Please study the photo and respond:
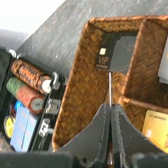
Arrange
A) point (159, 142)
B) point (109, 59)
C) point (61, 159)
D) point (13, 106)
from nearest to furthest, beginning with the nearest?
point (61, 159) < point (159, 142) < point (109, 59) < point (13, 106)

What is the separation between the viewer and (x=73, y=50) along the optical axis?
501mm

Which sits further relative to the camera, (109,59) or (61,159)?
(109,59)

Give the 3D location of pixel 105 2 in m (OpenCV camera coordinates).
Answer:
(0.041, -0.153, 0.452)

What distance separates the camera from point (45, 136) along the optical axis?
47.4 cm

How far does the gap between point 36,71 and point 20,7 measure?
0.535 ft

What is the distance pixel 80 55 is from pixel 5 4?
30.6cm

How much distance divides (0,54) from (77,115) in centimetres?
35.4

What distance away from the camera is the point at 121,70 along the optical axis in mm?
328

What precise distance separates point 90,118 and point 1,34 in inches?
15.86

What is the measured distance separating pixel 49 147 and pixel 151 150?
16.79 inches

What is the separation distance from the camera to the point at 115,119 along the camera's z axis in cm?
11.3

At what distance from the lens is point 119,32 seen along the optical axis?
13.51 inches

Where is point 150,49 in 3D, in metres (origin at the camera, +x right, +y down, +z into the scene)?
(0.078, -0.041, 0.279)

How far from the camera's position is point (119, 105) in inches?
5.37

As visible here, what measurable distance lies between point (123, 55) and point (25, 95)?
10.76 inches

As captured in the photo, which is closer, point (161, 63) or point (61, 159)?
point (61, 159)

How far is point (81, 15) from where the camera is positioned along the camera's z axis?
0.504m

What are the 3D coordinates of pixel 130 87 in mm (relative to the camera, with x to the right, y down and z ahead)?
(52, 3, 268)

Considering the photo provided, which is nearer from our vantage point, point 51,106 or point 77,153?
point 77,153

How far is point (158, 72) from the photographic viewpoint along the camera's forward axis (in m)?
0.291

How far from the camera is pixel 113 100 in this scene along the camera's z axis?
1.244 feet

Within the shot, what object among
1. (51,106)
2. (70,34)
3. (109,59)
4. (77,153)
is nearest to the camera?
(77,153)
